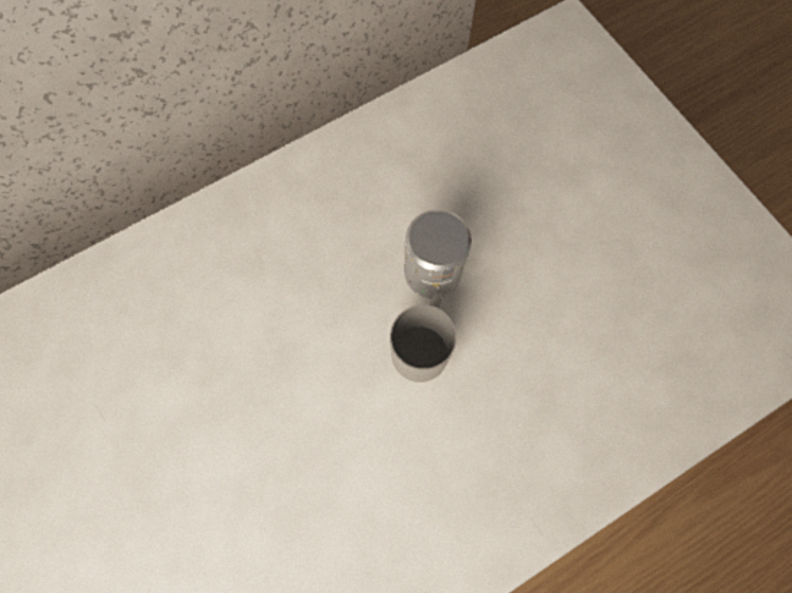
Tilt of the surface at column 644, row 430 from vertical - 90°
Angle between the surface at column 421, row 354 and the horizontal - 0°
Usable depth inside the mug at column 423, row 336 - 89 millimetres
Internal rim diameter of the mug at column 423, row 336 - 70 millimetres
